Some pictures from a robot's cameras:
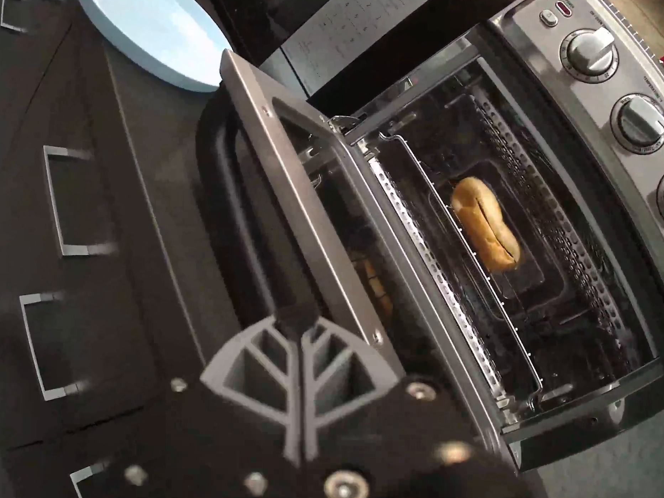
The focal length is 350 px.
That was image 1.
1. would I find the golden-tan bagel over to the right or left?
Right
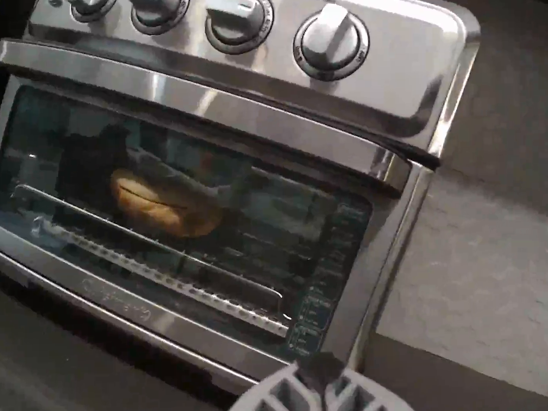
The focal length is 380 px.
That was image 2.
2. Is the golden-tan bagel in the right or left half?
Left
